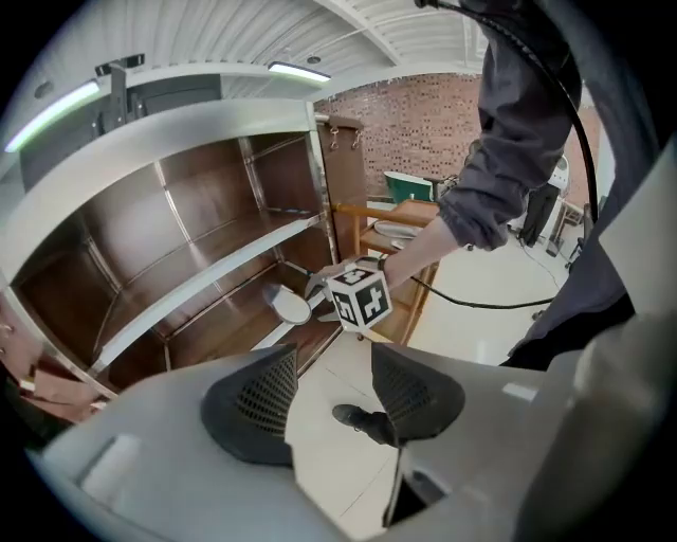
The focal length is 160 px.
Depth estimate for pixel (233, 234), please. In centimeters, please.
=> Its depth is about 44.6 cm.
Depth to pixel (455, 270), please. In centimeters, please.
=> Somewhere near 131.1 cm.
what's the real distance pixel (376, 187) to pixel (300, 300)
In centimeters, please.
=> About 336.5 cm apart.
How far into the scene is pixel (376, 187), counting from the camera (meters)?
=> Its depth is about 3.197 m.
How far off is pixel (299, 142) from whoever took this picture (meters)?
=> Close to 0.365 m.
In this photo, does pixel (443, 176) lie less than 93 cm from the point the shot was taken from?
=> No
